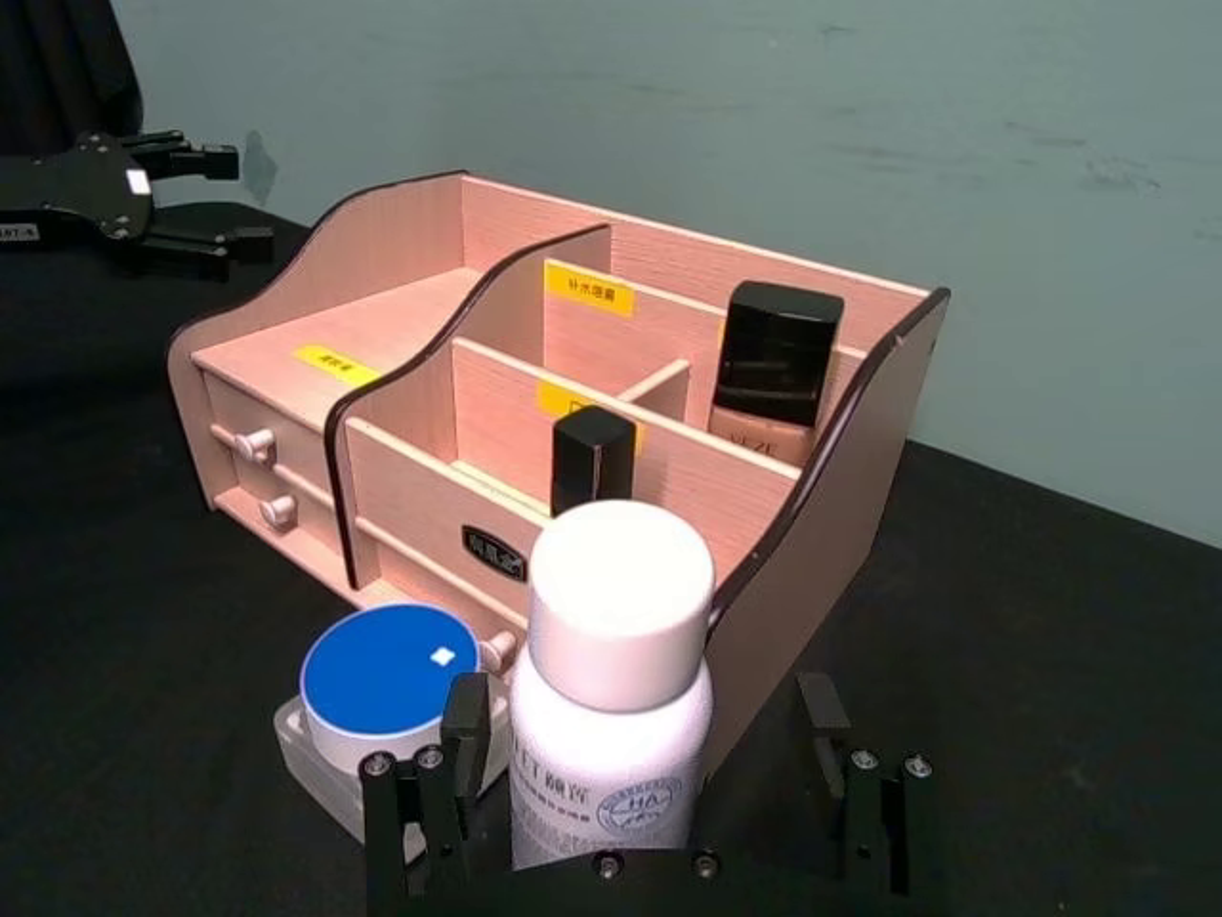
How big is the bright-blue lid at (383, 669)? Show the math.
Real size ≈ 5.2 cm
Opposite edges: (302, 669), (474, 669)
Size in the image = 474 - 302 = 172 px
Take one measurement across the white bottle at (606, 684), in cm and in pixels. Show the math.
Real size ≈ 4.0 cm
Opposite edges: (512, 683), (711, 686)
Size in the image = √((711 - 512)² + (686 - 683)²) = 199 px
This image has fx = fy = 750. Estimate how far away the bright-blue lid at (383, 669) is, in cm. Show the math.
Distance = focal length × real size / size in the image = 750 × 5.2 / 172 = 22.7 cm
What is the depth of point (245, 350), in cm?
34.3
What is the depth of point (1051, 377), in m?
0.423
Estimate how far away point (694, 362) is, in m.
0.318
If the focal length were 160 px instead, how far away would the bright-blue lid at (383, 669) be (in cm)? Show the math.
Distance = focal length × real size / size in the image = 160 × 5.2 / 172 = 4.8 cm
